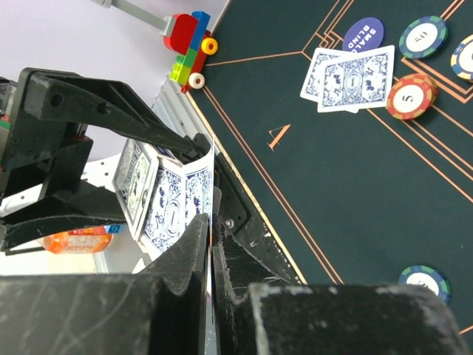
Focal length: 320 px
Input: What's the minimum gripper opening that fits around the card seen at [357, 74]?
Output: about 3.3 in
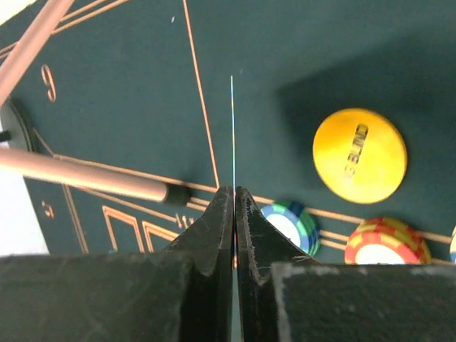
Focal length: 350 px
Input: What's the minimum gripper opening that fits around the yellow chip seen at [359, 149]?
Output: about 1.9 in
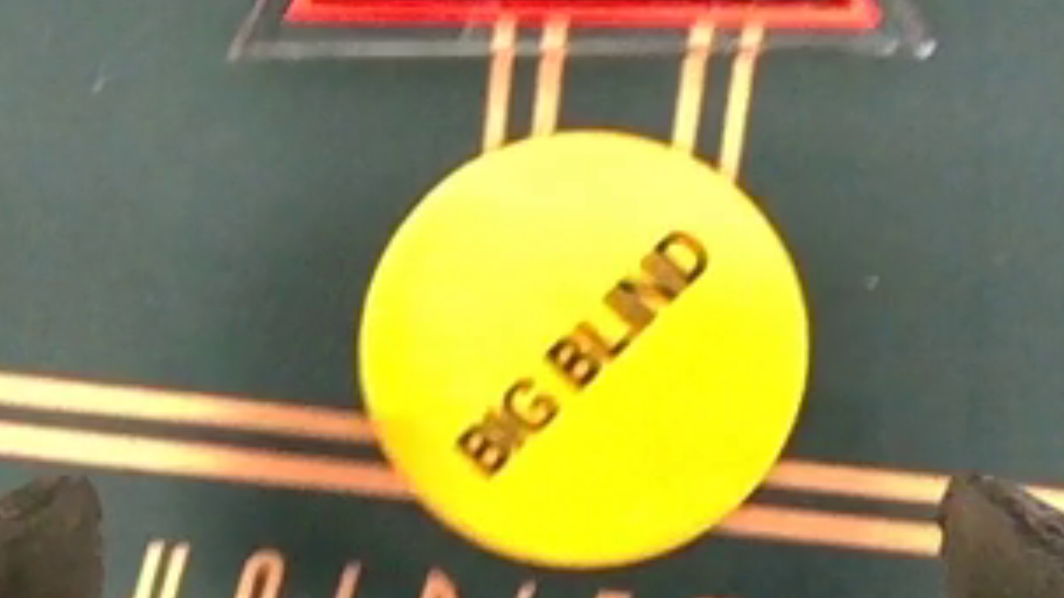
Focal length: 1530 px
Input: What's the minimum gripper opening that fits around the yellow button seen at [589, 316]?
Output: about 1.9 in
